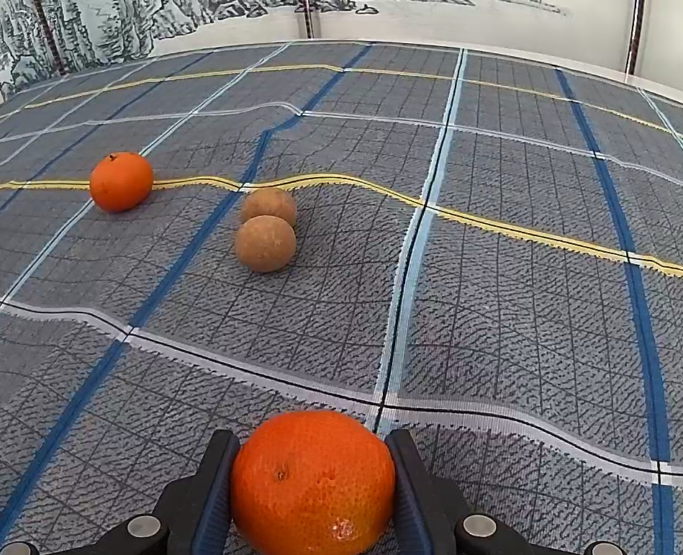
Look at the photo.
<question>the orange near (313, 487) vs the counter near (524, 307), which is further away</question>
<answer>The counter sits farther back.</answer>
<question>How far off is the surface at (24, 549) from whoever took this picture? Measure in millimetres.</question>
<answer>Its depth is about 56 mm.</answer>
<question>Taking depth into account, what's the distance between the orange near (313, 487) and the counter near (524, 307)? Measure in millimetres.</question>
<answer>Best guess: 117 mm.</answer>
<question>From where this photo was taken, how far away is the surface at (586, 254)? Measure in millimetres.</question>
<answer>It's 187 mm away.</answer>
